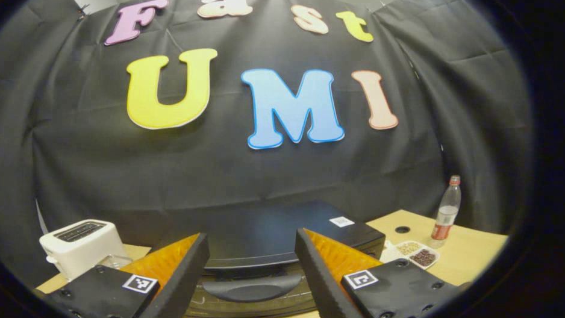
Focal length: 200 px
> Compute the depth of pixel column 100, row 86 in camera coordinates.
444 millimetres
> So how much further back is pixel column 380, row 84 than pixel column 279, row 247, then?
551 millimetres
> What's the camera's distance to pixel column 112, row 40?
463 millimetres
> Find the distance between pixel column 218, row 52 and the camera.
610 millimetres
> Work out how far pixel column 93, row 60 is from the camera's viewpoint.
424 millimetres
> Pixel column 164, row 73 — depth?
544 millimetres
